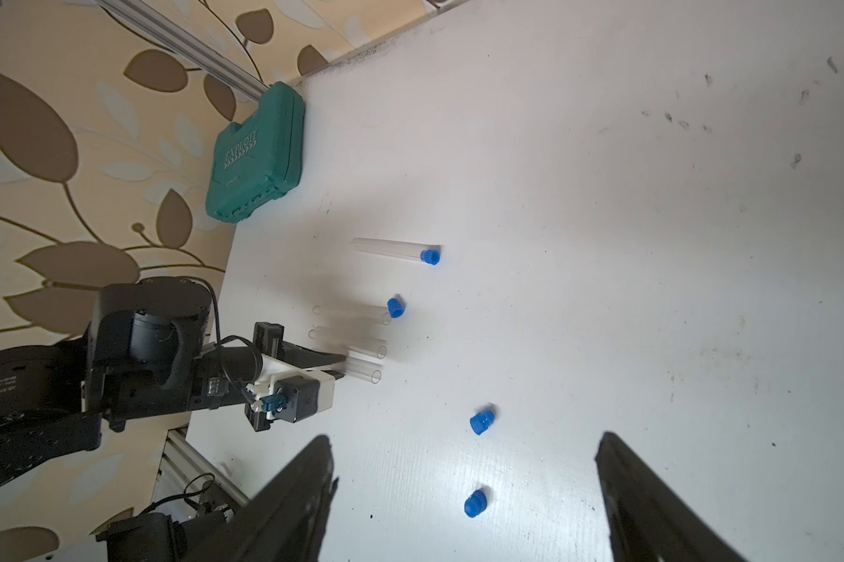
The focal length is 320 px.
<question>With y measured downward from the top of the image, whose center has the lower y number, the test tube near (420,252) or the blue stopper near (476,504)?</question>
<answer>The test tube.</answer>
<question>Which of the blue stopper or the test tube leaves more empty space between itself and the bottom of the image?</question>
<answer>The test tube.</answer>
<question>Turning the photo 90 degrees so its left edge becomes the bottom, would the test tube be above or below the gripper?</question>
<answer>Below.</answer>
